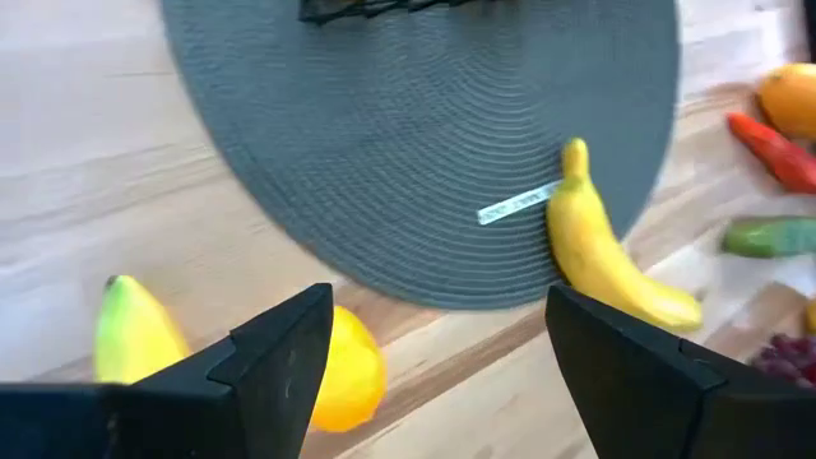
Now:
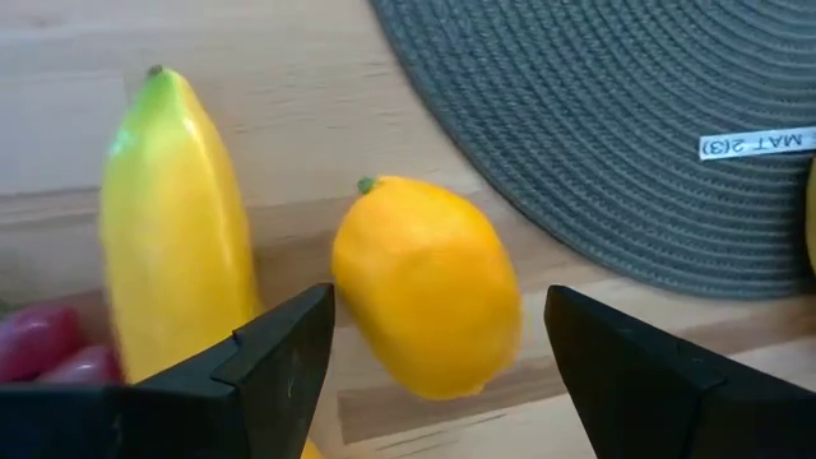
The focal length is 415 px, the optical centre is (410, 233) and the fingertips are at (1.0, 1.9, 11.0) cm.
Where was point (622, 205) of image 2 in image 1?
[441, 267]
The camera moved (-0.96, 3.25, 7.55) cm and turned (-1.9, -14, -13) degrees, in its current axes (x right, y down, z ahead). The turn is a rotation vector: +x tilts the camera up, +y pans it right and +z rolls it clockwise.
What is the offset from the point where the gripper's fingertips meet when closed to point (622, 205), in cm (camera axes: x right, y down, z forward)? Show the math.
Match in image 1: (441, 267)
Lens distortion: small
With the camera's turn undone = (441, 267) rotated by (1.9, 14, 13) degrees = (538, 273)
Shift in x = 538 - 622 = -84 px
Pixels from centre = 538 - 410 = 128 px
Depth = (focal length * move right - pixels from centre * move ahead) / shift = (415 * (-0.96) - 128 * 7.55) / (-84) = (-398.4 - 966.4) / (-84) = -1364.8 / (-84) = 16.2 cm
Right of the camera = (x - centre x) * depth / focal length = (622 - 410) * 16.2 / 415 = 8.3 cm
Down from the camera = (y - centre y) * depth / focal length = (205 - 233) * 16.2 / 415 = -1.1 cm
Offset = (right, down, depth) - fingertips = (8.3, -1.1, 16.2) - (1.0, 1.9, 11.0) = (7.3, -3.0, 5.2) cm
Between the fingers? no
